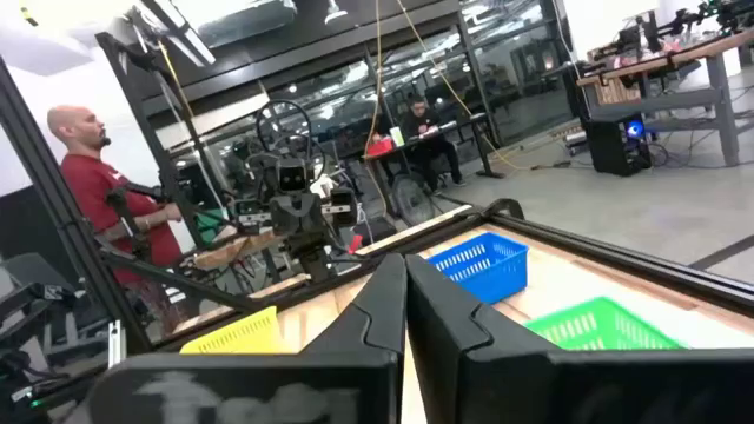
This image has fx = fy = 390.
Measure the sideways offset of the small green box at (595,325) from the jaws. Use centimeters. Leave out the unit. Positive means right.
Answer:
19.0
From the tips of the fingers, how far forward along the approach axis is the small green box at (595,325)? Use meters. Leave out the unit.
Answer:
0.194
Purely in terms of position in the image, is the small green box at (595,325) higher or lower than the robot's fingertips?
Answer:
lower
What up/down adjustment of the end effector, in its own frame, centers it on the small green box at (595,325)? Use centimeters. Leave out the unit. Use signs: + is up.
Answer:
-16.5
